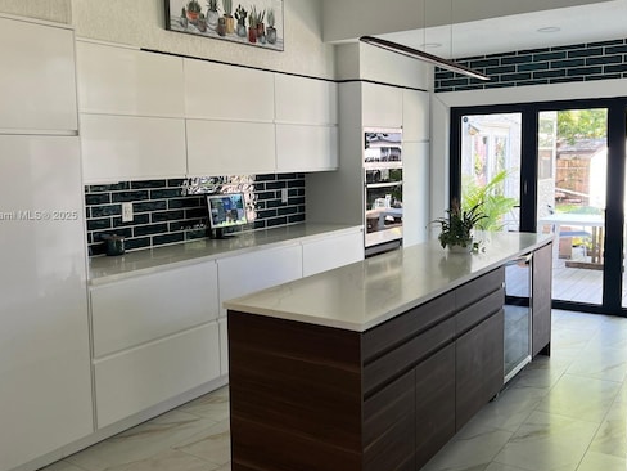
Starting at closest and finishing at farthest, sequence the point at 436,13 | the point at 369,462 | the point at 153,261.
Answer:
the point at 369,462, the point at 153,261, the point at 436,13

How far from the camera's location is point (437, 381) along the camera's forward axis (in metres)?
2.95

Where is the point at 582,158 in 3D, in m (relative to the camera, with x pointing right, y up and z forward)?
(2.54, 0.72, 5.80)

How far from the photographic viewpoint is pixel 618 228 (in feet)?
18.7

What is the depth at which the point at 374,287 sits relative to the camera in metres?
2.92

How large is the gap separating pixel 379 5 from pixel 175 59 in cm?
179

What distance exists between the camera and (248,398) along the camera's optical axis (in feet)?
8.72

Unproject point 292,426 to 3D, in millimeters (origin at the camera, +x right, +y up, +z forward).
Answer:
(-85, -774, 2556)

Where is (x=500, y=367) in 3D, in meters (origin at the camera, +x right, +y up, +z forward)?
(1.12, -0.79, 3.74)

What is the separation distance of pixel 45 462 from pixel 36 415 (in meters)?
0.29

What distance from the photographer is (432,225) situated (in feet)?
21.3

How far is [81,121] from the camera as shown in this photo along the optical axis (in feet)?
11.1

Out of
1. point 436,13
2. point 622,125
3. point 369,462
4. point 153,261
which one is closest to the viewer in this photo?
point 369,462

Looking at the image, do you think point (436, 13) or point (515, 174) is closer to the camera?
point (436, 13)

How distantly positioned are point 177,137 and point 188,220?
0.77 m

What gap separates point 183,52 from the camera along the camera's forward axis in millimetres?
4030

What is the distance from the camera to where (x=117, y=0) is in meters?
3.61

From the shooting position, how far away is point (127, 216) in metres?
4.07

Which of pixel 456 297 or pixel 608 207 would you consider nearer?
pixel 456 297

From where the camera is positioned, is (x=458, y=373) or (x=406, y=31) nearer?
(x=458, y=373)

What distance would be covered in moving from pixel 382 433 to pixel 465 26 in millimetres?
3299

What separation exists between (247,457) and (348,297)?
808mm

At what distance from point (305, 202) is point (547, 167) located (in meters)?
2.42
